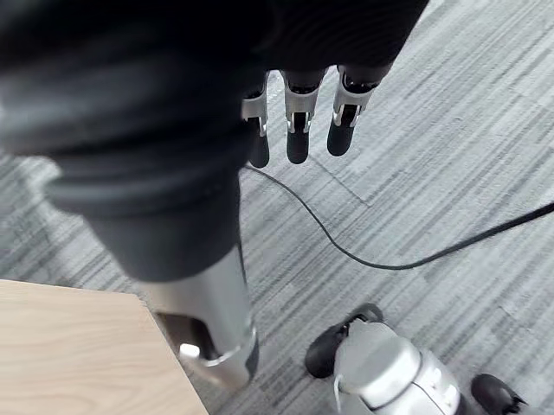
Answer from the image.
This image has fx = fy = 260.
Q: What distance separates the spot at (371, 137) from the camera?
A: 66 centimeters
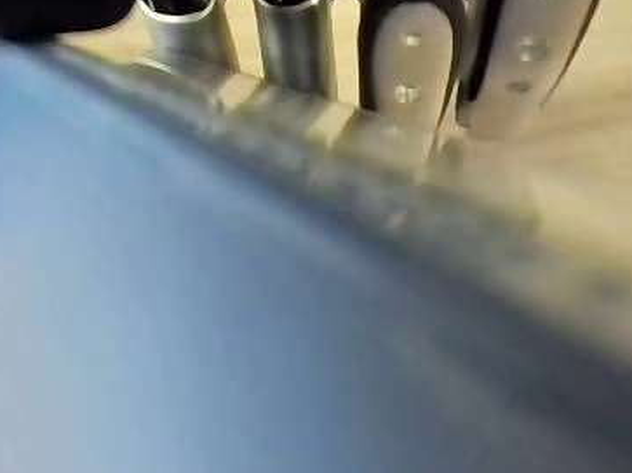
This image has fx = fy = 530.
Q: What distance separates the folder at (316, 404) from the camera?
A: 6 centimeters
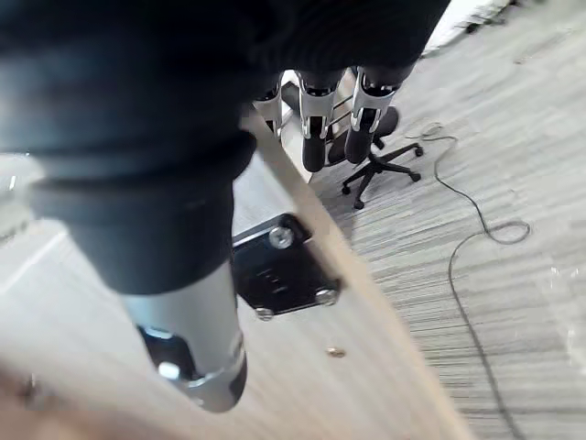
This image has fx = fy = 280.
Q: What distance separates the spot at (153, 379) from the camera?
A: 23 centimeters
